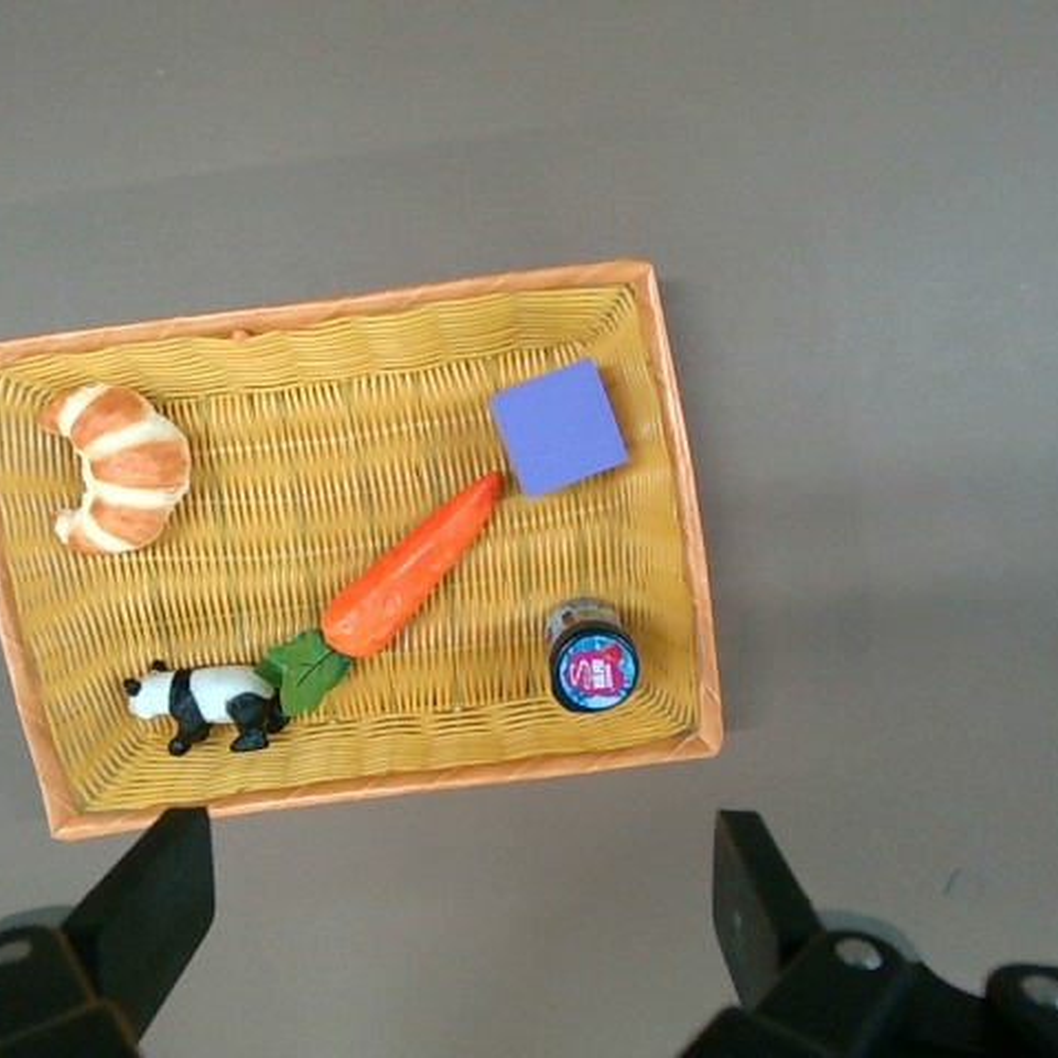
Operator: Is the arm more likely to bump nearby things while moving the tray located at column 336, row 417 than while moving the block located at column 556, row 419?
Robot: Yes
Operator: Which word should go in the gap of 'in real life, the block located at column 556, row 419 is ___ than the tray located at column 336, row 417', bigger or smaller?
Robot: Smaller
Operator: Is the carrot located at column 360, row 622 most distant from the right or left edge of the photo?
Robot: Right
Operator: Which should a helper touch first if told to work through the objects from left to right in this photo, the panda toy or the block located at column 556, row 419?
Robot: The panda toy
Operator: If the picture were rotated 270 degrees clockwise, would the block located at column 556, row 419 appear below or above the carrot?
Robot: Above
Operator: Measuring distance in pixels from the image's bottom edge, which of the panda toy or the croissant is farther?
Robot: The croissant
